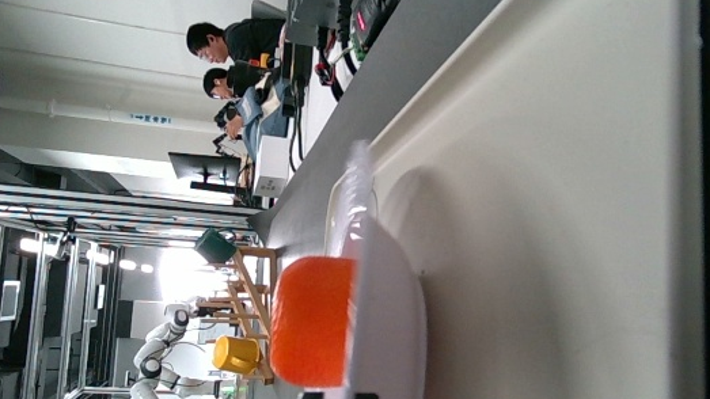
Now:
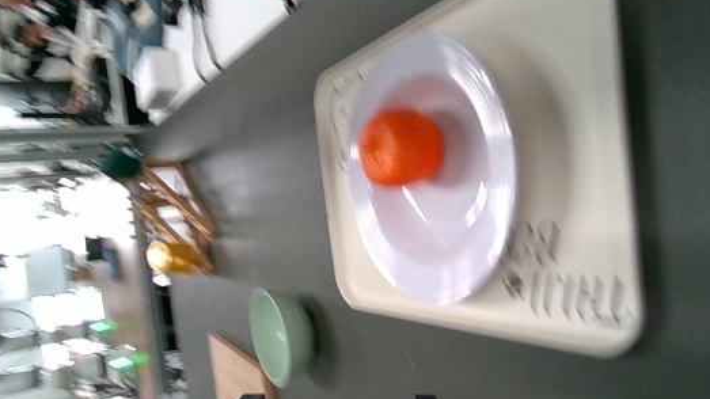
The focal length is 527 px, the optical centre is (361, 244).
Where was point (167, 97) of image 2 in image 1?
[279, 183]
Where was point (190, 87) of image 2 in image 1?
[291, 177]
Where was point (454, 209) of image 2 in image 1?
out of view
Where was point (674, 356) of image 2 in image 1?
out of view
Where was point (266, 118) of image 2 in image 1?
[311, 224]
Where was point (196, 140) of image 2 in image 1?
[283, 231]
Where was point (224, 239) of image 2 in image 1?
hidden
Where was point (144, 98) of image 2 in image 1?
[256, 184]
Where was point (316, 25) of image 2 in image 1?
[348, 119]
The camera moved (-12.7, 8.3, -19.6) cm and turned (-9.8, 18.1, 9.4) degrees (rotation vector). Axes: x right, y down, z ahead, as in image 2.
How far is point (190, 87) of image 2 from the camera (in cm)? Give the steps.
Same point in image 1: (291, 177)
Lens distortion: small
With the camera's turn undone = (291, 177) rotated by (9.8, -18.1, -9.4) degrees = (81, 99)
Disparity in x = 81 - 190 = -109 px
Pixels from centre = 81 - 361 = -280 px
Depth = (focal length * move right - pixels from centre * move ahead) / disparity = (527 * (-12.7) - (-280) * (-19.6)) / (-109) = (-6692.9 - 5488) / (-109) = -12180.9 / (-109) = 111.8 cm
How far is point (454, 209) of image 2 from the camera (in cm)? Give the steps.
Same point in image 1: out of view, so can't triangulate
Depth by eye: about 45.0 cm
